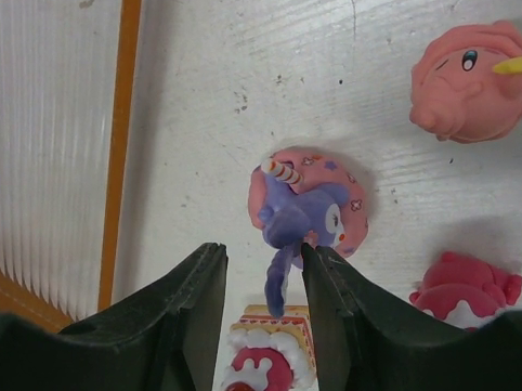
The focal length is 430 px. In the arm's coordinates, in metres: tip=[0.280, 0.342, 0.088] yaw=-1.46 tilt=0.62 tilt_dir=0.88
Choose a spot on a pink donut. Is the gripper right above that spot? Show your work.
Pink donut: at (318, 168)
Going straight down, the gripper lands at: (312, 172)
Error right in the image ≈ 0.001 m
Error up in the image ≈ 0.000 m
Image right, in the arm's axes = (cos(yaw), sin(yaw)) = (cos(-1.46), sin(-1.46)) = (0.111, -0.994)
Image up, in the arm's axes = (-sin(yaw), cos(yaw)) = (0.994, 0.111)
Move = error right × image right + error up × image up = 0.001 × (0.111, -0.994) + 0.000 × (0.994, 0.111) = (0.000, -0.001) m
New position = tip + move = (0.280, 0.342) + (0.000, -0.001) = (0.280, 0.341) m
Distance to move = √(0.000² + (-0.001)²) = 0.001 m
Lined up (within 0.02 m)? 0.001 < 0.02, so yes
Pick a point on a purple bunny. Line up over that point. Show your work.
Purple bunny: at (289, 214)
Going straight down, the gripper lands at: (312, 172)
Error right in the image ≈ 0.002 m
Error up in the image ≈ -0.005 m
Image right, in the arm's axes = (cos(yaw), sin(yaw)) = (cos(-1.46), sin(-1.46)) = (0.111, -0.994)
Image up, in the arm's axes = (-sin(yaw), cos(yaw)) = (0.994, 0.111)
Move = error right × image right + error up × image up = 0.002 × (0.111, -0.994) + (-0.005) × (0.994, 0.111) = (-0.005, -0.003) m
New position = tip + move = (0.280, 0.342) + (-0.005, -0.003) = (0.275, 0.339) m
Distance to move = √((-0.005)² + (-0.003)²) = 0.006 m
Lined up before moving (within 0.02 m)? 0.006 < 0.02, so yes
